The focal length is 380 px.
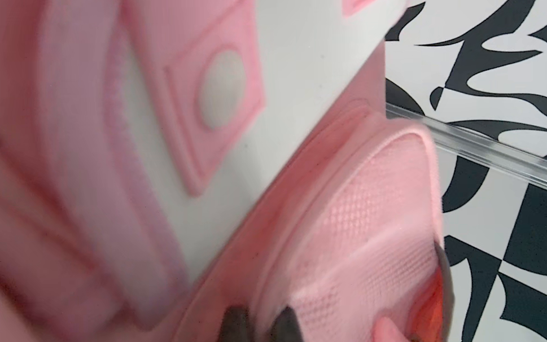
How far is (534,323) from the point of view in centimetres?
64.1

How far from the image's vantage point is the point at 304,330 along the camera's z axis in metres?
0.092

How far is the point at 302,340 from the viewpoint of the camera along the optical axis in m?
0.088

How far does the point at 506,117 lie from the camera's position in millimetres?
564

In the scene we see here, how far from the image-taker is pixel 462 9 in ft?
1.226

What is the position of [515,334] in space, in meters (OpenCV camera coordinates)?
(0.369, 0.229, 0.646)

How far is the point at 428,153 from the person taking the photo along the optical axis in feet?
0.484

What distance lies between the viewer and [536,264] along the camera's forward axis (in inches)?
25.59

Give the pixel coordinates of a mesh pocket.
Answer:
(356, 259)

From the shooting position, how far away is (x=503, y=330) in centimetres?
65.1
